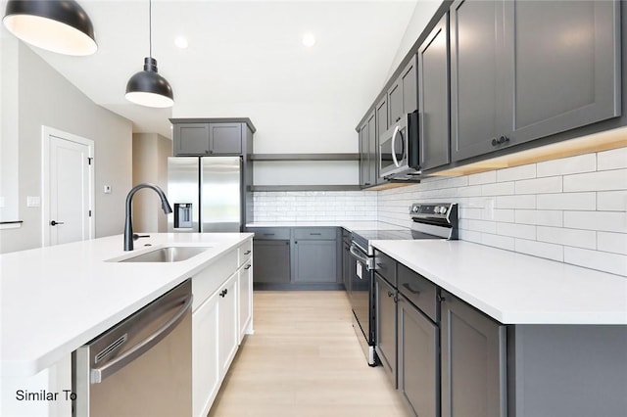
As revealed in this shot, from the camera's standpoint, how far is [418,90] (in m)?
2.02

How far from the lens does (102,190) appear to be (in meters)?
5.32

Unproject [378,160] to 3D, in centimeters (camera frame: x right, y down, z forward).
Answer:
(71, -53, 318)

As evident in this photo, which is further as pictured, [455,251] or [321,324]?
[321,324]

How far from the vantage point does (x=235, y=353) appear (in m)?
2.19

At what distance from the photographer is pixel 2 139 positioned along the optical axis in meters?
3.76

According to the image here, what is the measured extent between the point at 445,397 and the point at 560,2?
140 centimetres

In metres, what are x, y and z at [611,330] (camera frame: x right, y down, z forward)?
(0.75, 0.31, 0.74)

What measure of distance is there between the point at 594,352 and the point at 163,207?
187 cm

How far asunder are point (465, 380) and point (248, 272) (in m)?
1.96

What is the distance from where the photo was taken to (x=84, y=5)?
3236mm

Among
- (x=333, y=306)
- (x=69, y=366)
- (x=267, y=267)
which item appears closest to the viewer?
(x=69, y=366)

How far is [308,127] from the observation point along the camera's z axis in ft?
15.3

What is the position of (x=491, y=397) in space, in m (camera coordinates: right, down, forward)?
(0.49, 0.52, 0.80)

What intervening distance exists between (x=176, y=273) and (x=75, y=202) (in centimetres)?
495

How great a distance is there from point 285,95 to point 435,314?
405 cm

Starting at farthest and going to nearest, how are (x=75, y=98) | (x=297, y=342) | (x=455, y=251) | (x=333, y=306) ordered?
(x=75, y=98)
(x=333, y=306)
(x=297, y=342)
(x=455, y=251)

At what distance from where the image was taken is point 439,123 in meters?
1.75

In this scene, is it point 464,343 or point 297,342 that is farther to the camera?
point 297,342

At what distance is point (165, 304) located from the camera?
101 cm

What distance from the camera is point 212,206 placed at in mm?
3832

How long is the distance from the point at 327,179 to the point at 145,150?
4979 mm

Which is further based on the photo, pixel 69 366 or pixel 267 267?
pixel 267 267
